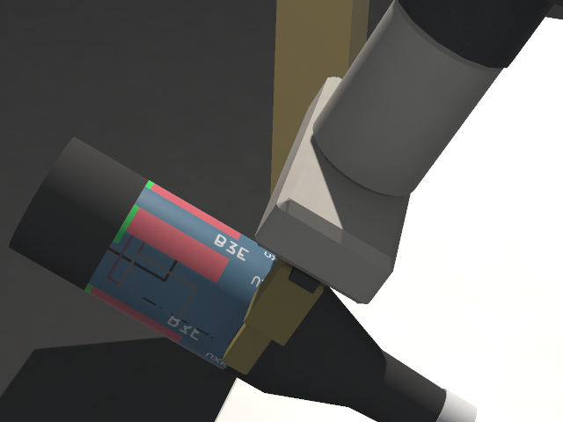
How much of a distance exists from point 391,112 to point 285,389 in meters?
0.15

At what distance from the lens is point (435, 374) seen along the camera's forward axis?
94.0cm

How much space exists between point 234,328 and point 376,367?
0.07m

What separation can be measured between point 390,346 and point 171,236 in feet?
1.38

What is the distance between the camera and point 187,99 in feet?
8.90

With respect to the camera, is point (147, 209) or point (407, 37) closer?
point (407, 37)

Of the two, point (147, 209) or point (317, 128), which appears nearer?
point (317, 128)

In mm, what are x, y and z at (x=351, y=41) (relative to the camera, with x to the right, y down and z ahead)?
(92, -223, 1681)

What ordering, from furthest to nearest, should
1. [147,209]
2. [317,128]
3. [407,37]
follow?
[147,209] → [317,128] → [407,37]

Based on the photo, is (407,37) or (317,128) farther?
(317,128)

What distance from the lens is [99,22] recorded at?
2.99m

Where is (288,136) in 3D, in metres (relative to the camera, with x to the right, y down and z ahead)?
(0.010, -0.104, 1.783)

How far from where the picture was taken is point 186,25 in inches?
117.74

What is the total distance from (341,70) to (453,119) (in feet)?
3.90

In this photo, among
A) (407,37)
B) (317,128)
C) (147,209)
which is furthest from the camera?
(147,209)

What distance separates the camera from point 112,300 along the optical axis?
587 mm

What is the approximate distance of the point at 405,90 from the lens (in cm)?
50.8

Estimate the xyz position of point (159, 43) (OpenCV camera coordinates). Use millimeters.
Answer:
(-278, -383, 2915)

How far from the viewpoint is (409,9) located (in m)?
0.50

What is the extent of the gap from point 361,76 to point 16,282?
174.8cm

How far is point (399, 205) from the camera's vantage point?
54.3 centimetres

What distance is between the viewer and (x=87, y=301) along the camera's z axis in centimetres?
215.4

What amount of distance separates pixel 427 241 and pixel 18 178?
1.51 m
